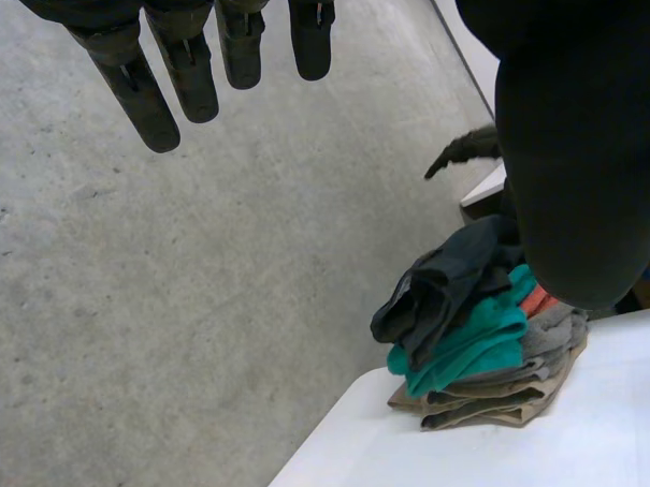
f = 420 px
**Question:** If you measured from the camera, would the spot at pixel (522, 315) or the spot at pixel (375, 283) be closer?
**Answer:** The spot at pixel (522, 315).

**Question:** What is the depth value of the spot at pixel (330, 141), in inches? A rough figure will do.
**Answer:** 48 inches.

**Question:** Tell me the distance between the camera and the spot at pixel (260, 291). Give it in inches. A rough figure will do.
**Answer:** 33 inches.

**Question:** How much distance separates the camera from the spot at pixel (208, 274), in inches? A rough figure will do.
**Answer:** 31 inches.

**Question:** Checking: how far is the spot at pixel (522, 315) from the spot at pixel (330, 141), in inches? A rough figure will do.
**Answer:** 33 inches.

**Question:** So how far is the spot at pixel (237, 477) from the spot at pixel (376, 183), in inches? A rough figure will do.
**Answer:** 35 inches.

